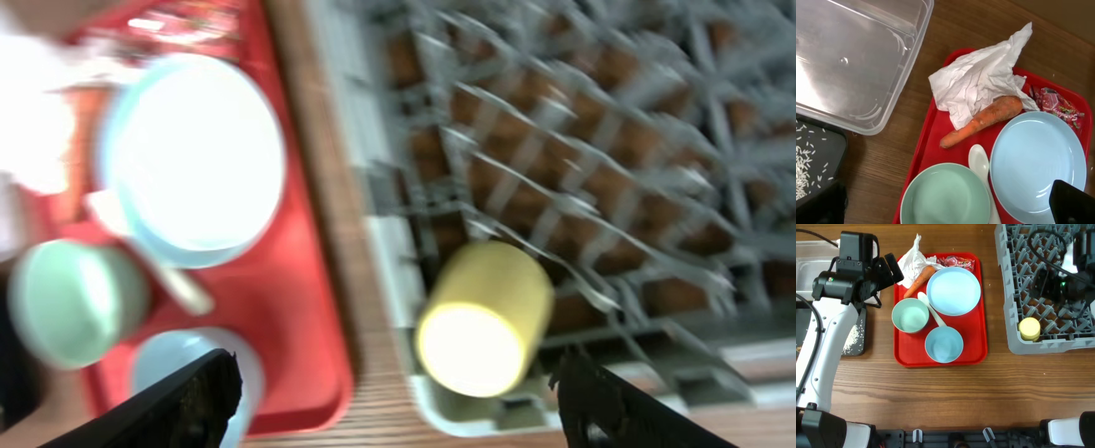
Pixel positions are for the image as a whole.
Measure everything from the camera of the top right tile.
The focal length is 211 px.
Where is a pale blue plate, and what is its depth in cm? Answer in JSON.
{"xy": [1037, 166], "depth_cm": 36.2}
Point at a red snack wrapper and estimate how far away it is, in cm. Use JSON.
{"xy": [1059, 103], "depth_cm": 38.5}
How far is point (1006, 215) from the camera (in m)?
0.34
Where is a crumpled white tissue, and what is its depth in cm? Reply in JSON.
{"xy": [979, 74], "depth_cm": 32.7}
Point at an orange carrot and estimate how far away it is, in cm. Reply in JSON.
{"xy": [984, 119], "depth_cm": 31.9}
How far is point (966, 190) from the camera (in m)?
0.32
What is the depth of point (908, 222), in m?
0.28
